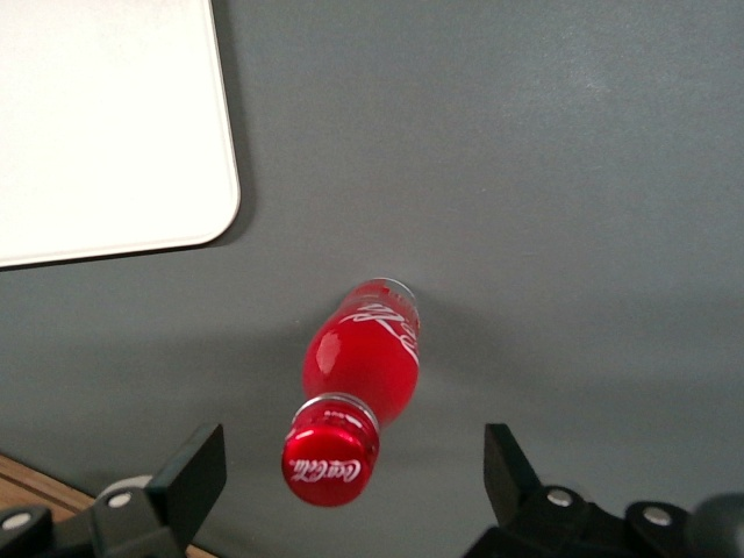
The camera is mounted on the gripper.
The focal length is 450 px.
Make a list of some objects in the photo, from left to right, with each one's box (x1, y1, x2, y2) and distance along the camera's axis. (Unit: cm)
white tray: [0, 0, 239, 266]; 29.6 cm
red Coca-Cola bottle: [282, 279, 420, 507]; 16.8 cm

